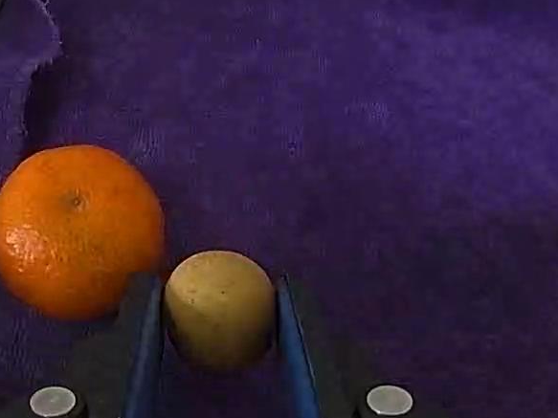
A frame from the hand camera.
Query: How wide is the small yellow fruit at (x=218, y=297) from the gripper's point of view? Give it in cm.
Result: Around 2.1 cm across.
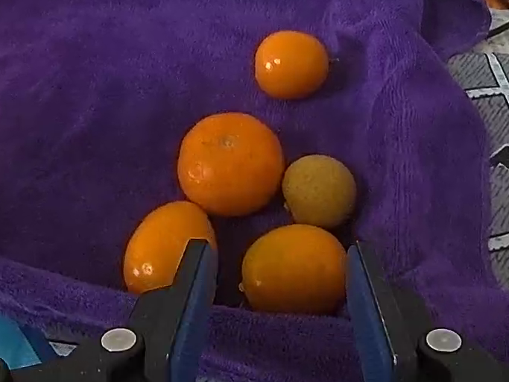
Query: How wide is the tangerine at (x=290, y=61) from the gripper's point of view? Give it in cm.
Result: Around 3.2 cm across.
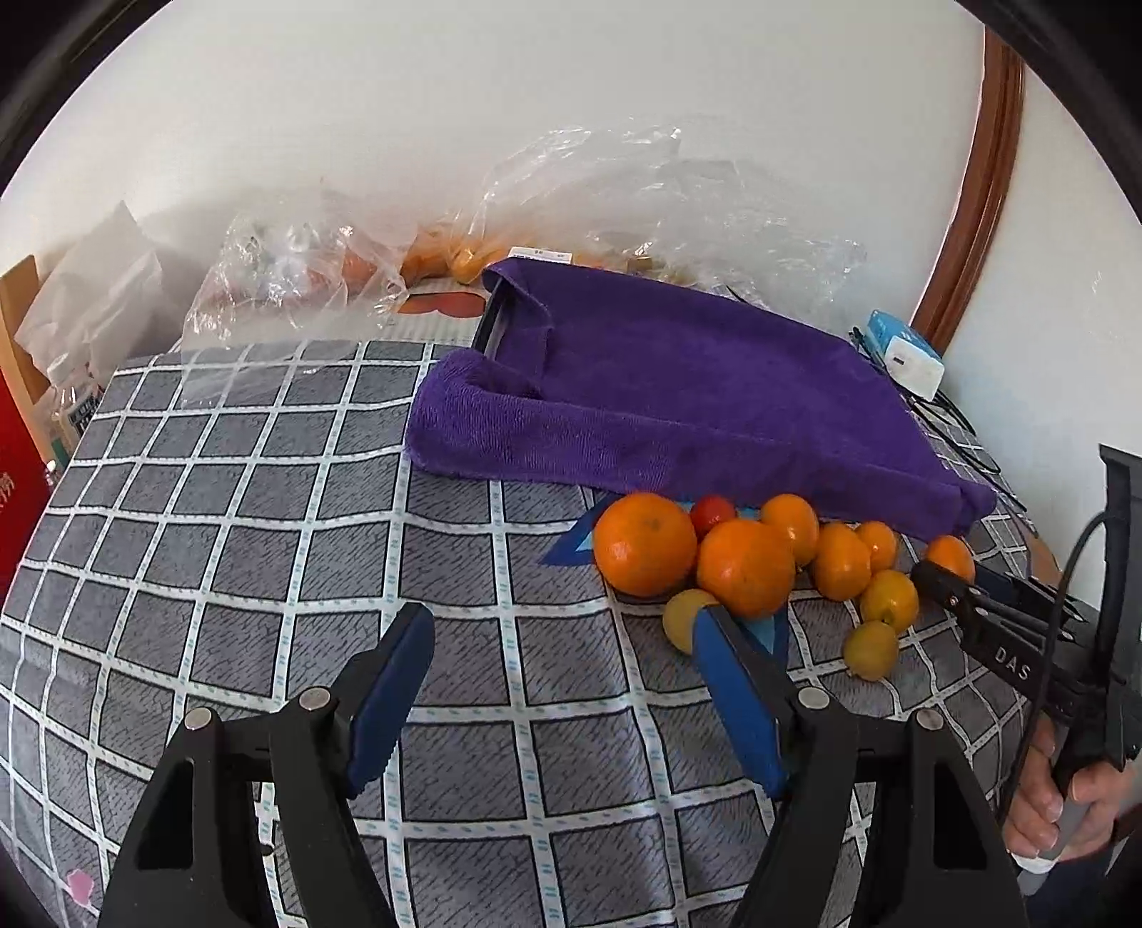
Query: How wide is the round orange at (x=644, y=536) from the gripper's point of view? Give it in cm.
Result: Around 3.9 cm across.
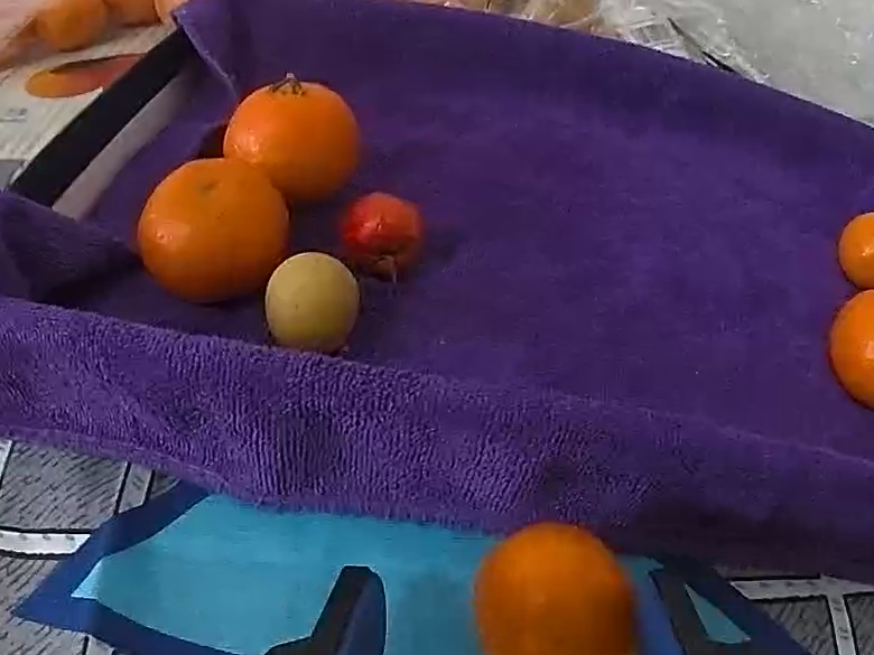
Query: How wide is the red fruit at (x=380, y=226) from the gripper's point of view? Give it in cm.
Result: Around 2.2 cm across.
